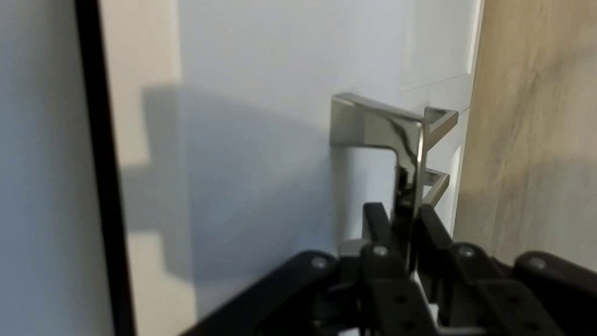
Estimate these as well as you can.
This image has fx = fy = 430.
Query: Depth-wise, which is further back, the point at (530, 7) or the point at (391, 290)?
Result: The point at (530, 7).
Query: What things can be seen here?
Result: There are white cabinet fronts, shiny metal handles, black gripper fingers and a light wood-look surface.
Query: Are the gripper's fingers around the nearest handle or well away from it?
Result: The gripper's fingers are around the nearest handle.
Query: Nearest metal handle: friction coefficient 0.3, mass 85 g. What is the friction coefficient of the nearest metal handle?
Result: 0.3
Query: How far from the camera would you say the point at (483, 187) is, in mm?
Result: ~882 millimetres.
Query: Which object lies further away from the lens, the point at (419, 58) or the point at (405, 198)?
Result: The point at (419, 58).
Query: Distance from camera to the point at (434, 29) minus distance to the silver handle near (379, 127): what is it, in mm?
Result: ~259 millimetres.
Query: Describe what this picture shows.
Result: A black gripper reaches for a shiny metal handle on a white front, with more handles behind it and a light wood-look surface to the right.
